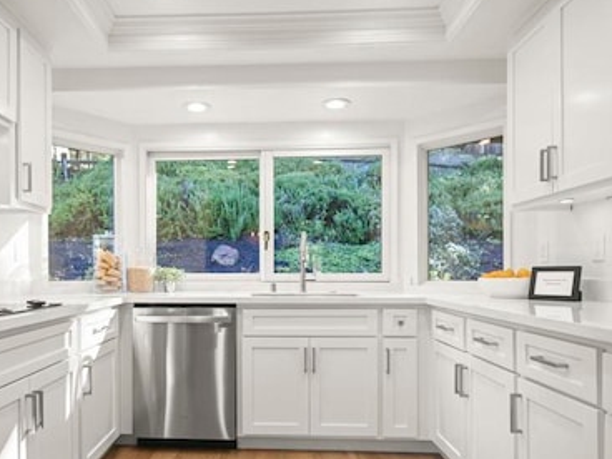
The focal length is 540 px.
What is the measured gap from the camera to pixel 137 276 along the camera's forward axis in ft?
12.1

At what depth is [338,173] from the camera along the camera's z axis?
13.6 feet

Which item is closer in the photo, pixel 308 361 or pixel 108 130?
pixel 308 361

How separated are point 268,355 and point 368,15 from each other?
1.94 m

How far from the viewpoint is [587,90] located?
7.42ft

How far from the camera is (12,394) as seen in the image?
66.3 inches

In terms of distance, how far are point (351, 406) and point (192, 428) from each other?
0.95 metres

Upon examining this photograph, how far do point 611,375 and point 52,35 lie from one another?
9.11 ft

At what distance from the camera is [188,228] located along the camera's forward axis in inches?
159

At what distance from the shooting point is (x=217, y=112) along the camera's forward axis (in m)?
3.77

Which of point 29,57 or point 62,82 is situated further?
point 62,82

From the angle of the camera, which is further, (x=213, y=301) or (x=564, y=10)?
(x=213, y=301)

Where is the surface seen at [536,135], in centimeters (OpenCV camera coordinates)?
(103, -42, 264)

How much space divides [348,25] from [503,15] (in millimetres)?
745

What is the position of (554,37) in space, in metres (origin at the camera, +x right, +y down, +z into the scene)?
(1.04, -0.81, 2.53)

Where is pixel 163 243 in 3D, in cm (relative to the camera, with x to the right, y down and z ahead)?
(-109, 11, 399)

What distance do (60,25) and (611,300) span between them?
282cm

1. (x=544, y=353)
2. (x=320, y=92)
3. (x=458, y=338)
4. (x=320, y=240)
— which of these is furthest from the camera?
(x=320, y=240)

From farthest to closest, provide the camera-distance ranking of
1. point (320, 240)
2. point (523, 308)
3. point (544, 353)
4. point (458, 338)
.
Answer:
1. point (320, 240)
2. point (458, 338)
3. point (523, 308)
4. point (544, 353)

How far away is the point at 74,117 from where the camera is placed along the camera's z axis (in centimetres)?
358

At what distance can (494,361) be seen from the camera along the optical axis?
226 cm

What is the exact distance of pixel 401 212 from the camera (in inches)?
159

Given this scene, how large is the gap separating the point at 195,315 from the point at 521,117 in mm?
2008
